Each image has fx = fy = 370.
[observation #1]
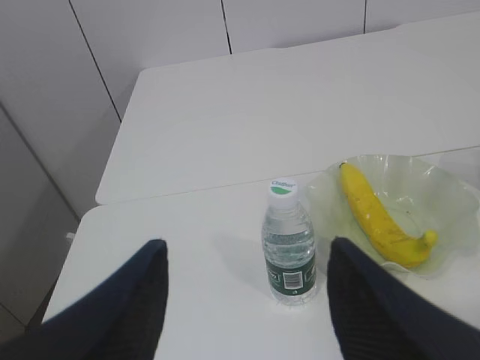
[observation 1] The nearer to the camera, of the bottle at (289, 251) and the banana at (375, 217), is the bottle.
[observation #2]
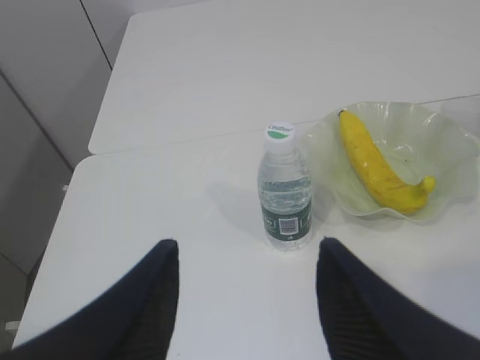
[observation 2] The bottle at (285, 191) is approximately 5.6 cm in width.
